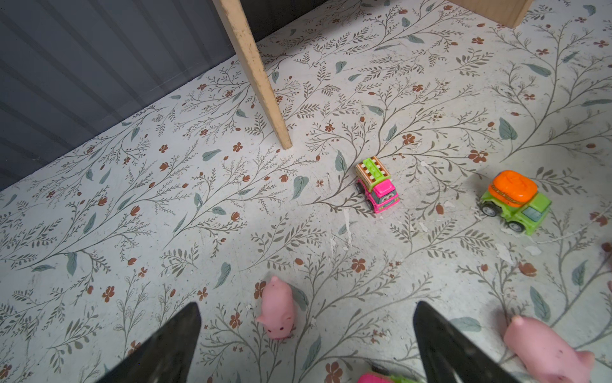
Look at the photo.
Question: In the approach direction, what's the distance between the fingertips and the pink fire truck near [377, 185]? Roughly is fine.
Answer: 0.14 meters.

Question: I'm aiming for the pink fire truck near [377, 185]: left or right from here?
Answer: Right.

